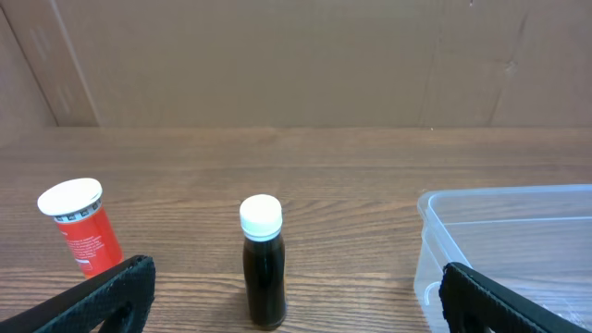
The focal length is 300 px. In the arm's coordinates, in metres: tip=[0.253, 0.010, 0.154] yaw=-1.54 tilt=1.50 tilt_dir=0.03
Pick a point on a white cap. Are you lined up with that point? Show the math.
White cap: pixel (262, 206)
Where the gripper would land if it went straight down: below the image
Error right in the image ~ -0.024 m
Error up in the image ~ 0.107 m
Image right, in the arm's axes = (cos(yaw), sin(yaw)) = (cos(-1.54), sin(-1.54)) = (0.031, -1.000)
Image up, in the arm's axes = (-sin(yaw), cos(yaw)) = (1.000, 0.031)
Move = error right * image right + error up * image up = -0.024 * (0.031, -1.000) + 0.107 * (1.000, 0.031) = (0.106, 0.027) m
Target = tip + move = (0.253, 0.010) + (0.106, 0.027) = (0.359, 0.037) m
Distance to move = sqrt(0.106**2 + 0.027**2) = 0.109 m
Lined up (within 0.02 m)? 0.109 >= 0.02, so no
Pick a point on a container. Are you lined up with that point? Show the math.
Container: pixel (511, 230)
Where the gripper would land if it went straight down: below the image
Error right in the image ~ 0.190 m
Error up in the image ~ 0.135 m
Image right, in the arm's axes = (cos(yaw), sin(yaw)) = (cos(-1.54), sin(-1.54)) = (0.031, -1.000)
Image up, in the arm's axes = (-sin(yaw), cos(yaw)) = (1.000, 0.031)
Move = error right * image right + error up * image up = 0.190 * (0.031, -1.000) + 0.135 * (1.000, 0.031) = (0.141, -0.186) m
Target = tip + move = (0.253, 0.010) + (0.141, -0.186) = (0.394, -0.176) m
Distance to move = sqrt(0.141**2 + (-0.186)**2) = 0.233 m
Lined up (within 0.02 m)? 0.233 >= 0.02, so no
